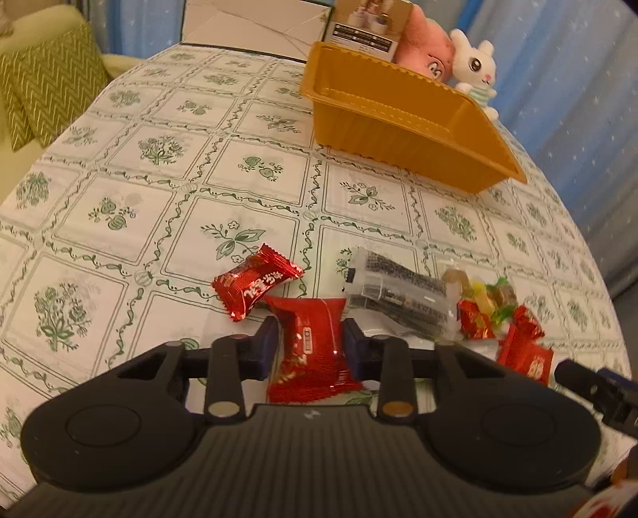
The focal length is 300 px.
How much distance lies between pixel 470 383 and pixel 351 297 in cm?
11.5

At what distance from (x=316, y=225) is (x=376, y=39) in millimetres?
438

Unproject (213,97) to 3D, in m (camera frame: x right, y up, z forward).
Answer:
(-0.121, 0.191, 0.317)

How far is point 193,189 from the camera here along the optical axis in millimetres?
223

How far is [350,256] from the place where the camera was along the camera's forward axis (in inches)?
8.76

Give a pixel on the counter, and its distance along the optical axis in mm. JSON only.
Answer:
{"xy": [159, 187], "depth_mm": 216}

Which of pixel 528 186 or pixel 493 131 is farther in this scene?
pixel 528 186

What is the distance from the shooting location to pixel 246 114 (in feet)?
1.008

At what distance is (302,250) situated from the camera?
21.4cm

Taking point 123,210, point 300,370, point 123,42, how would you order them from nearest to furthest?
point 300,370
point 123,210
point 123,42

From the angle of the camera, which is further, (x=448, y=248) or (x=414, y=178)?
(x=414, y=178)

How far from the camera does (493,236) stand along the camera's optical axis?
0.290 meters

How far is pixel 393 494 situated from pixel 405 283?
16.2 cm

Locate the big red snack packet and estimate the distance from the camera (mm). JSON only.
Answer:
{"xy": [315, 351], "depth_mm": 137}

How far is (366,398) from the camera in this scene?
0.158 metres

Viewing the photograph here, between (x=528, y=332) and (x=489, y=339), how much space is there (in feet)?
0.227

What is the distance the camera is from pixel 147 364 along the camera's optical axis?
7.8cm

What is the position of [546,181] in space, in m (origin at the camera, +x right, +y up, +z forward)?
(0.476, 0.143, 0.454)

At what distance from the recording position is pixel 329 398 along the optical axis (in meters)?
0.154
